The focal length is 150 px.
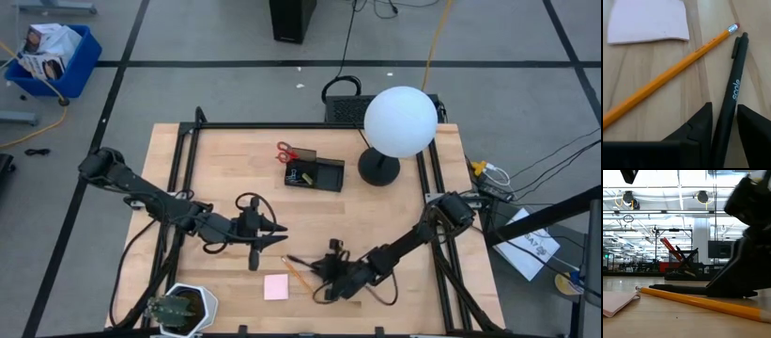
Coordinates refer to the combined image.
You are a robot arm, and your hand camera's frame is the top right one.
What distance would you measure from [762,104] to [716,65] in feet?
0.168

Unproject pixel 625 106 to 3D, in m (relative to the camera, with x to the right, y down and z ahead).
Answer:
(-0.043, 0.016, 0.113)

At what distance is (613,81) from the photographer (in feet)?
0.431

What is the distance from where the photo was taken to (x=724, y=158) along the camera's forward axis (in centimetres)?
8.8

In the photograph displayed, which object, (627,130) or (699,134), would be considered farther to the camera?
(627,130)

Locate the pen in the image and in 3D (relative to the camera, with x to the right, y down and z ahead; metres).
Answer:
(733, 88), at (0.035, 0.004, 0.109)

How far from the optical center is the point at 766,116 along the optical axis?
0.104 meters

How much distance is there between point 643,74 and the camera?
0.132 meters

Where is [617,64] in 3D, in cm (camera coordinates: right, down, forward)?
(-5.9, -1.7, 13.9)

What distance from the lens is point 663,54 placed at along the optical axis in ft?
0.464

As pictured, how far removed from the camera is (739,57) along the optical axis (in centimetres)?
12.3

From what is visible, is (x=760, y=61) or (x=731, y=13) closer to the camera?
(x=760, y=61)

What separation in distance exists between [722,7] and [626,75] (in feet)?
0.415

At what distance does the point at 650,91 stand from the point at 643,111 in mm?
15

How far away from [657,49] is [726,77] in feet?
0.224

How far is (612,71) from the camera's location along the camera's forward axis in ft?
0.446

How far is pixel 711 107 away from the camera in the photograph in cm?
9.8

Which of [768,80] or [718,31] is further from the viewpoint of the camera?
[718,31]
